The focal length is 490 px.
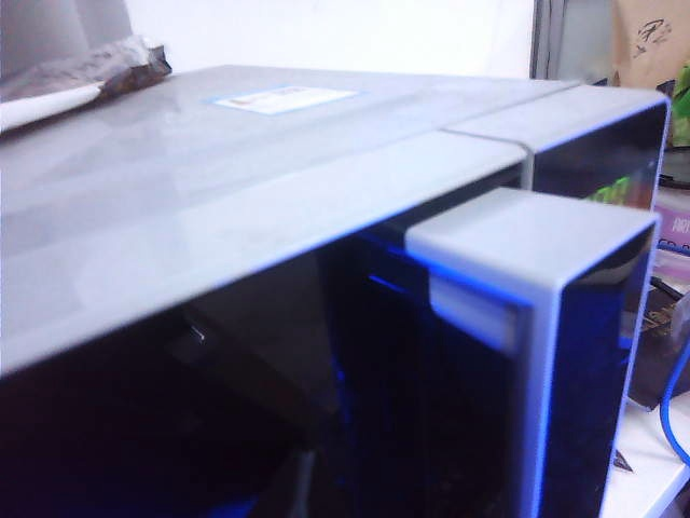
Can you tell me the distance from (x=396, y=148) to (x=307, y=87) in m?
0.11

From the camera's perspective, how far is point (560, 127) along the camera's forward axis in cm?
11.5

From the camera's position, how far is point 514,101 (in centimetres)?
14.4

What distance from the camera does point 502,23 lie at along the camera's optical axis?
68.2 centimetres

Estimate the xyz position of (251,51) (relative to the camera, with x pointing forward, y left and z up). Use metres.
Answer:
(0.492, 0.103, 0.209)

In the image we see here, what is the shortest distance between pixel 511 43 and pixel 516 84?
61.9 centimetres

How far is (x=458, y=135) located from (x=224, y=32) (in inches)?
16.81

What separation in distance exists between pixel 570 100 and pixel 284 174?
88 millimetres

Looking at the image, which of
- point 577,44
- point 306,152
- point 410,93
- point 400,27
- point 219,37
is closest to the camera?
point 306,152

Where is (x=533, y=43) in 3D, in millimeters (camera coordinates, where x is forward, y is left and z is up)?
(729, -265, 321)

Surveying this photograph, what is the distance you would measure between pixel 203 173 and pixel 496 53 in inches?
26.95

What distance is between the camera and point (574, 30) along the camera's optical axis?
0.81 meters

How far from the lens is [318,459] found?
9.0 cm

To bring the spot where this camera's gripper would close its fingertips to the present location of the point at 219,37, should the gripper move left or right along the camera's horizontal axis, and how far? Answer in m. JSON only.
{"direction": "left", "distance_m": 0.120}

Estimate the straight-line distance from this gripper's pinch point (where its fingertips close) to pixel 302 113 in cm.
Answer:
10.9

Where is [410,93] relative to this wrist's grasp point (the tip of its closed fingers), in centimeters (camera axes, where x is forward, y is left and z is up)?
(7.9, -2.9, 9.7)

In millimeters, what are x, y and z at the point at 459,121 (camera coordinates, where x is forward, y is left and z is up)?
(130, -28, 37)

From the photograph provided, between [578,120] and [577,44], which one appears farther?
[577,44]

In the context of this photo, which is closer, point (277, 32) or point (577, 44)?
point (277, 32)

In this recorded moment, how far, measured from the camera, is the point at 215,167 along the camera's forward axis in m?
0.11

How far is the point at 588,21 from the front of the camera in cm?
81.3

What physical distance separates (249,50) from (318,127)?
40.1 centimetres

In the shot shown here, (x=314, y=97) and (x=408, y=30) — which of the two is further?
(x=408, y=30)

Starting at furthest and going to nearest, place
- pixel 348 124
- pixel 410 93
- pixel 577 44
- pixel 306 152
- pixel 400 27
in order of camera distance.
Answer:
1. pixel 577 44
2. pixel 400 27
3. pixel 410 93
4. pixel 348 124
5. pixel 306 152

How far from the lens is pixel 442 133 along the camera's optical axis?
0.12m

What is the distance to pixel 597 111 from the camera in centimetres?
12.5
